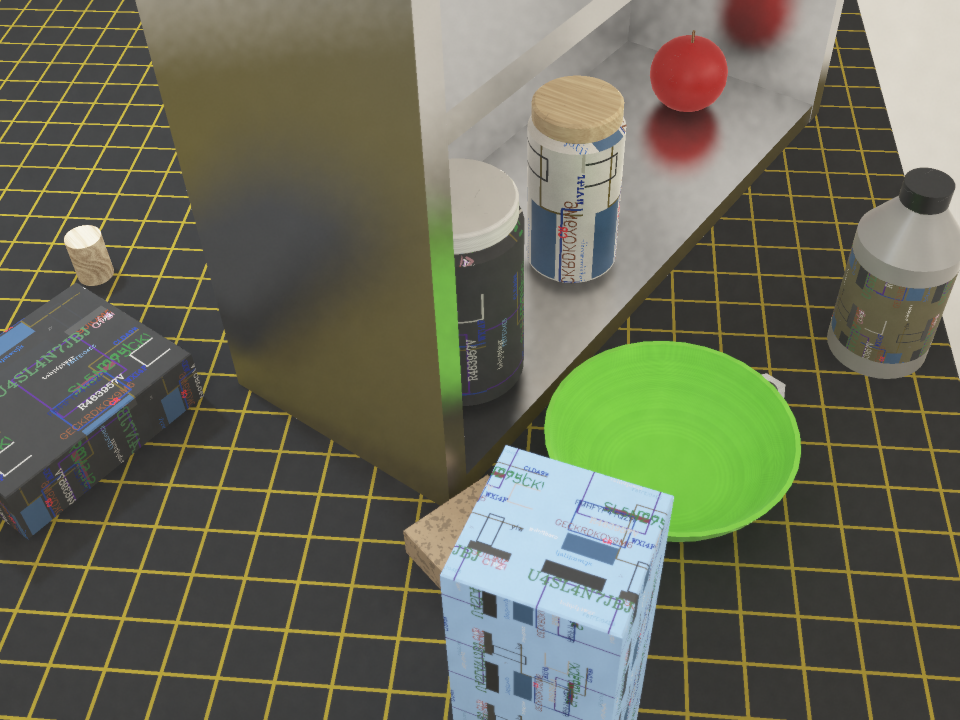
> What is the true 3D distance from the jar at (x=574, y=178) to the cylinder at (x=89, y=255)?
About 36 centimeters
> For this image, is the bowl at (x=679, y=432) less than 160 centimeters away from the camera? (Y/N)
Y
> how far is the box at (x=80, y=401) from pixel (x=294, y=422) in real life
About 14 centimeters
